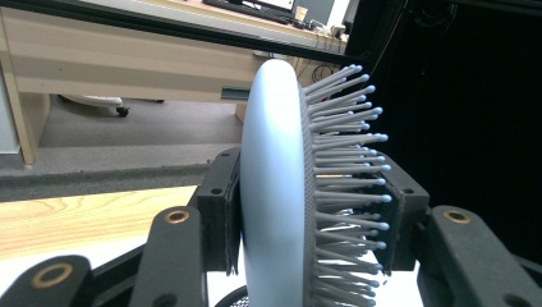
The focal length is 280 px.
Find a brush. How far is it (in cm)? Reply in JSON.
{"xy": [299, 209], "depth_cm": 7.1}
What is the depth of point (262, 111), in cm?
7.6
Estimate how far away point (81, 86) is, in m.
1.107
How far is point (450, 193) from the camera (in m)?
1.145
